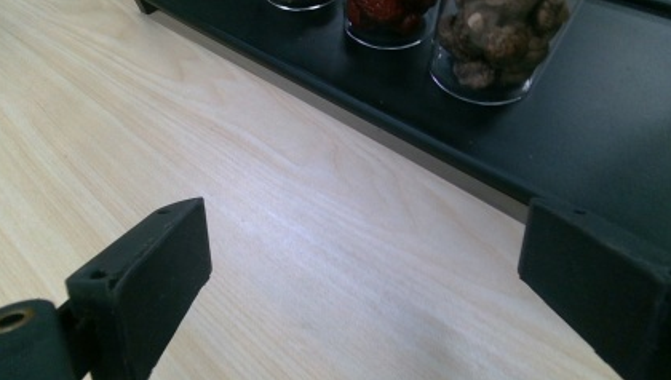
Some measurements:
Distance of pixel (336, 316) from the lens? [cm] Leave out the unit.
14.8
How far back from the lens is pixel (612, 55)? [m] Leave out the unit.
0.216
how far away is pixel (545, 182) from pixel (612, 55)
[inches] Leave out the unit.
4.6
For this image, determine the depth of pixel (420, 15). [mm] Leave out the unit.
218
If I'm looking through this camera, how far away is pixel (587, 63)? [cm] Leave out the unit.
21.3
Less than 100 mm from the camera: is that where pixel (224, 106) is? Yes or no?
no
